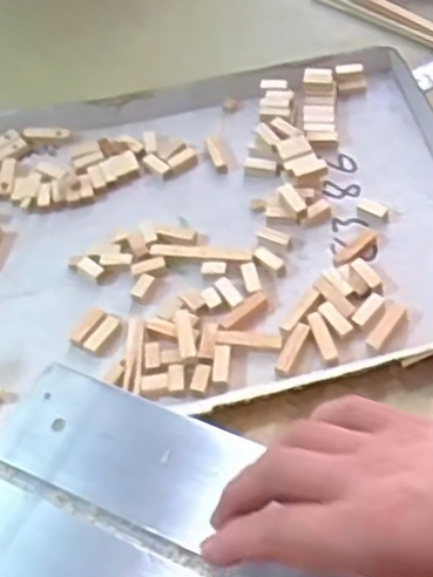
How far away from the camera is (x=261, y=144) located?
66.2 centimetres

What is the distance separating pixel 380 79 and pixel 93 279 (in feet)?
1.000

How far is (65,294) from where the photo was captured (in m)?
0.614

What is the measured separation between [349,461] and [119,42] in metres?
0.588

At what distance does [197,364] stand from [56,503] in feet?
0.474

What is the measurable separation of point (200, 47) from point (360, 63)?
191 mm

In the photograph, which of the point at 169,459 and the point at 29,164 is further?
the point at 29,164

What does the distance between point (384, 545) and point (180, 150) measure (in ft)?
1.421

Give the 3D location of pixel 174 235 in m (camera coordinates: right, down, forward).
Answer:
(-0.032, -0.042, 0.623)

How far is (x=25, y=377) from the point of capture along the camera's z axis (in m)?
0.574

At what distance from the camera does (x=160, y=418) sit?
1.498ft

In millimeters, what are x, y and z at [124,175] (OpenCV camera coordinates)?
(-76, -95, 674)

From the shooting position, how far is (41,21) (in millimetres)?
853

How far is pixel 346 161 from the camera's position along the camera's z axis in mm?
651

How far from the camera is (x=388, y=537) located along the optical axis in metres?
0.319

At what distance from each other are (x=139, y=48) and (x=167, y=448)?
0.494m

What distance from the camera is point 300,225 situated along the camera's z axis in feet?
2.018

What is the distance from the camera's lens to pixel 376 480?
1.110 feet

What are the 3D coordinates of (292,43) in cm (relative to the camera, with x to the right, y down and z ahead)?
(7.5, -24.4, 77.6)
